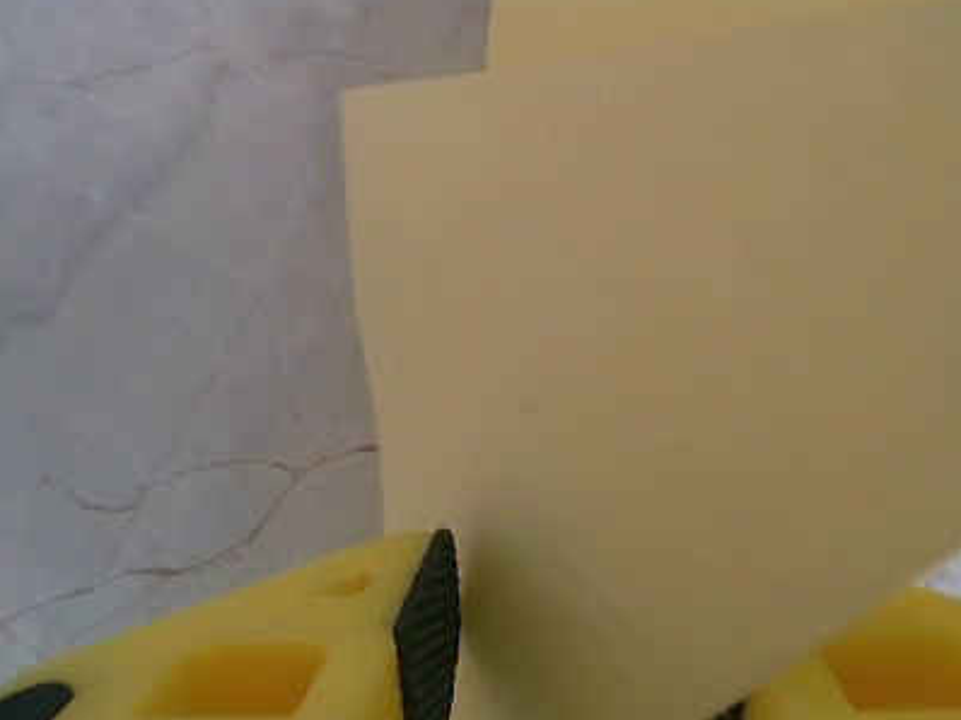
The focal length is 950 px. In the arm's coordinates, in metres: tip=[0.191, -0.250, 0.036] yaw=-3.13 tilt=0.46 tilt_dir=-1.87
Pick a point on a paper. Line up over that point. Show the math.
Paper: pixel (843, 247)
Where the gripper would land: (571, 582)
Gap right in the image ≈ 0.017 m
Gap up in the image ≈ 0.034 m
Image right, in the arm's axes = (cos(yaw), sin(yaw)) = (cos(-3.13), sin(-3.13)) = (-1.000, -0.012)
Image up, in the arm's axes = (-sin(yaw), cos(yaw)) = (0.012, -1.000)
Move = gap right × image right + gap up × image up = 0.017 × (-1.000, -0.012) + 0.034 × (0.012, -1.000) = (-0.017, -0.034) m
New position = tip + move = (0.191, -0.250) + (-0.017, -0.034) = (0.174, -0.284) m
Distance to move = √((-0.017)² + (-0.034)²) = 0.038 m
Lined up already (within 0.02 m)? 0.038 ≥ 0.02, so no
